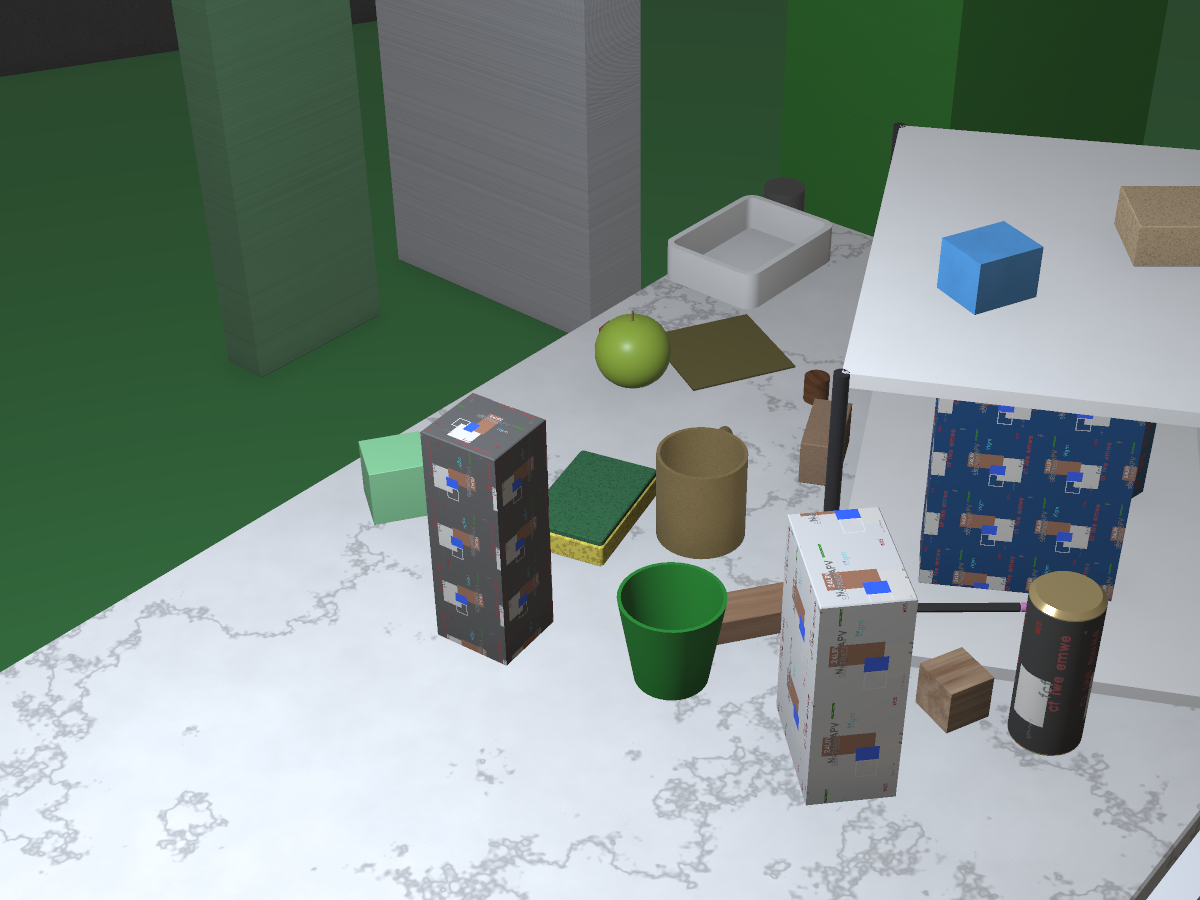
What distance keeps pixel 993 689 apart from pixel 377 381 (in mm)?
1697

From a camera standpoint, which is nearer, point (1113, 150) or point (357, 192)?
point (1113, 150)

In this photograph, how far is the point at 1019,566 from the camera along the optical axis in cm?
137.6

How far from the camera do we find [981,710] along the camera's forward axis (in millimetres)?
1283

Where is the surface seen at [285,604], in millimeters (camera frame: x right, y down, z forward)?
(-254, 125, 1410)

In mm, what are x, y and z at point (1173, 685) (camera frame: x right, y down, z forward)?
(426, 175, 1300)

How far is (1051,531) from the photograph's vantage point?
1352mm

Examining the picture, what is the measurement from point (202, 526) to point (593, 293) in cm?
76.2

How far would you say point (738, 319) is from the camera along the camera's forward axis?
5.801 feet

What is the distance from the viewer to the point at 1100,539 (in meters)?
1.348

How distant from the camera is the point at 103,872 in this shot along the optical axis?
118.0 centimetres

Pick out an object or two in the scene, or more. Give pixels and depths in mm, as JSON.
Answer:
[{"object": "can", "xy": [1056, 662], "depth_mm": 1203}]

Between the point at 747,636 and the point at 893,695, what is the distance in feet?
0.693

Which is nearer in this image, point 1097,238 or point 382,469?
point 1097,238

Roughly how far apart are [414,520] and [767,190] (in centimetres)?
63.6

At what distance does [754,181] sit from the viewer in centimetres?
343.8

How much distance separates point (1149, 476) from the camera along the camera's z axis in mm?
1518
